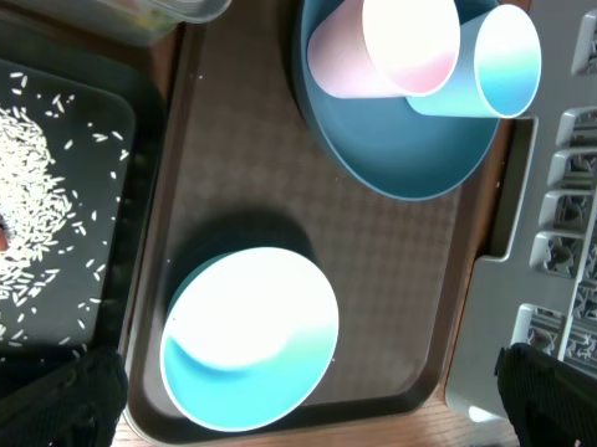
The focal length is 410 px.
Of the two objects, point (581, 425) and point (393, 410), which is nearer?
point (581, 425)

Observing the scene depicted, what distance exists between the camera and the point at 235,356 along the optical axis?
11.64 inches

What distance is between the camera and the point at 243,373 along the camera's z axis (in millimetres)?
296

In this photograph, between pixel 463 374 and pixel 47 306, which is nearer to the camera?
pixel 47 306

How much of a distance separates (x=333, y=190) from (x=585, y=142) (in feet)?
0.788

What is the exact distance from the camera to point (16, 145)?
0.220m

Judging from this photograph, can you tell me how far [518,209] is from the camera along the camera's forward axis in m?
0.395

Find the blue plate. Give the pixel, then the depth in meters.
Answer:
[407, 148], 0.346 meters

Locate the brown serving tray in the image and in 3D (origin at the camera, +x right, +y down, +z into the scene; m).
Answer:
[407, 286], at (0.102, 0.059, 0.376)

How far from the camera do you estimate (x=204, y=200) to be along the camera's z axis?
0.897 feet

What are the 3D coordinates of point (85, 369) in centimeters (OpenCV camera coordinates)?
(-4.3, 2.9, 8.1)

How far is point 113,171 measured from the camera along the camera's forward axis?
0.246 meters

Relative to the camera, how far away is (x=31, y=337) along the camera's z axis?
235 mm

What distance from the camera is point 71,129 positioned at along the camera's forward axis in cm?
23.2

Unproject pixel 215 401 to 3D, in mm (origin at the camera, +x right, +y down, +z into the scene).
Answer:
(-54, 117, 266)

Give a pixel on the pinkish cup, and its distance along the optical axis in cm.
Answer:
(387, 50), 26.6 cm

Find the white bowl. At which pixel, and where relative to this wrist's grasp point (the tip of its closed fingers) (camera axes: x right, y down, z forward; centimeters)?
[250, 338], offset (-3.7, 5.1, 20.3)

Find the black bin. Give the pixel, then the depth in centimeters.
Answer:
(121,186), 24.9 centimeters

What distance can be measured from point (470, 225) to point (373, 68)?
23.9cm

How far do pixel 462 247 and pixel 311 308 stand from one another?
7.75 inches

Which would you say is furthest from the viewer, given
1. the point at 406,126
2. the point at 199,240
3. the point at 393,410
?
the point at 393,410

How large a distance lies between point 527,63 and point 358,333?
0.255 m
